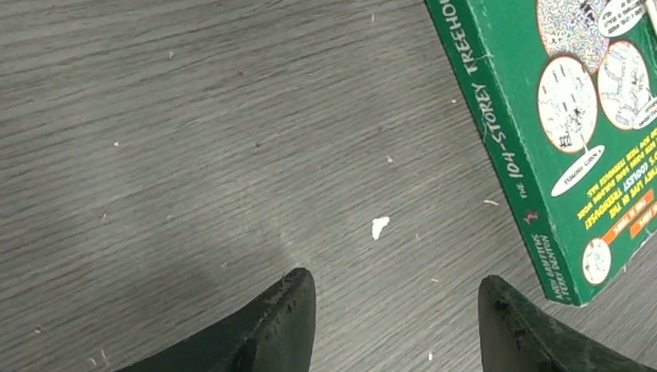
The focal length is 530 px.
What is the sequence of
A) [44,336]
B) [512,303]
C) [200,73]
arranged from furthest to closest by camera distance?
[200,73] → [44,336] → [512,303]

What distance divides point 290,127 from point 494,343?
109 mm

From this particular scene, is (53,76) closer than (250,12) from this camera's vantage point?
Yes

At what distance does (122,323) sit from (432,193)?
12.7cm

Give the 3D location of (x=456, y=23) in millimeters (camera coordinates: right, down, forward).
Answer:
(53, -67, 217)

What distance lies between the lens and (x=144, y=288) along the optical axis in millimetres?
167

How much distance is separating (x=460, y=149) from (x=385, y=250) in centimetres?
6.0

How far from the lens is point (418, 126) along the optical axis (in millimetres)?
221

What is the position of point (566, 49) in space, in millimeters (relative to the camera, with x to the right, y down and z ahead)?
(109, -63, 233)

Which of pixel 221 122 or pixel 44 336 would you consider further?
pixel 221 122

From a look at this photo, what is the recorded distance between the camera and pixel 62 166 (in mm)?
158

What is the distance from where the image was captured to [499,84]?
216mm

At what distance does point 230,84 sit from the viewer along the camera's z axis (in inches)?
7.20

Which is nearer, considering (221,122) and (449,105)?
(221,122)

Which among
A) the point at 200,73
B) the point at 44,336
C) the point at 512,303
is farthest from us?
the point at 200,73

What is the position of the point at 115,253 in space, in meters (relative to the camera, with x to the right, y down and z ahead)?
(-0.062, 0.020, 0.163)

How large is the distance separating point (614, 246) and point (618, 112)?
6.8cm

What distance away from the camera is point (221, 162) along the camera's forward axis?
18.0 cm

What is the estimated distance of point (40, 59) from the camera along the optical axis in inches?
6.20

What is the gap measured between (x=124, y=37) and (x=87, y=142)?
33 mm

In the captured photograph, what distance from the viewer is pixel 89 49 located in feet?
0.536

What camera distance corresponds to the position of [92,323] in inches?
6.28

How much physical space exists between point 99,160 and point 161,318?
51mm
